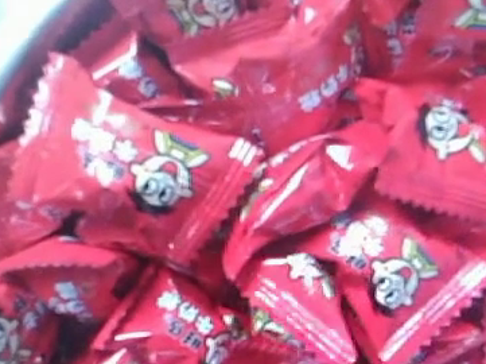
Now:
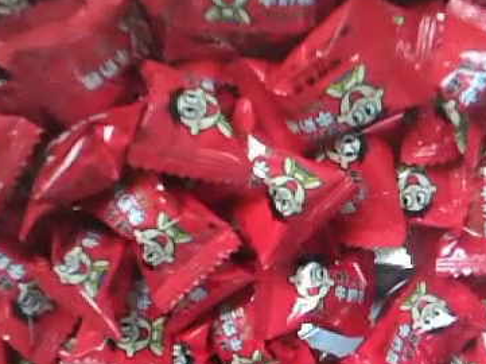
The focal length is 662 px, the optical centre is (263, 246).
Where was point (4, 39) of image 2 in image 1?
[207, 54]
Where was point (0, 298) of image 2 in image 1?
[188, 356]
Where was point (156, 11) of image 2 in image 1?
[383, 24]
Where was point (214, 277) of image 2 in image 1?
[445, 334]
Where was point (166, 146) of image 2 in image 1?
[414, 169]
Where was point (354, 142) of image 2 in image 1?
out of view
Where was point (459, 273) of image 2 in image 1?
out of view
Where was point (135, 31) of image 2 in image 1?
[355, 45]
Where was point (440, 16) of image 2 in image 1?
out of view
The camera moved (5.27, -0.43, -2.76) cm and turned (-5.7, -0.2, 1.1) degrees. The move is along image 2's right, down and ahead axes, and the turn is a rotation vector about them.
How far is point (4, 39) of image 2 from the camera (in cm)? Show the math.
Match in image 1: (207, 54)
Lens distortion: small
With the camera's turn undone = (207, 54) rotated by (5.7, 0.2, -1.1) degrees = (203, -19)
Disparity in x = 203 - 4 = 199 px
Pixels from centre = 203 - 263 = -60 px
Depth = (focal length × move right - pixels from centre × move ahead) / disparity = (662 × 5.27 - (-60) × (-2.76)) / 199 = (3488.74 - 165.6) / 199 = 3323.14 / 199 = 16.7 cm
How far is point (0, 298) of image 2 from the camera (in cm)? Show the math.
Match in image 1: (188, 356)
Lens distortion: small
With the camera's turn undone = (188, 356) rotated by (5.7, 0.2, -1.1) degrees = (193, 291)
Disparity in x = 193 - 0 = 193 px
Pixels from centre = 193 - 263 = -70 px
Depth = (focal length × move right - pixels from centre × move ahead) / disparity = (662 × 5.27 - (-70) × (-2.76)) / 193 = (3488.74 - 193.2) / 193 = 3295.54 / 193 = 17.1 cm
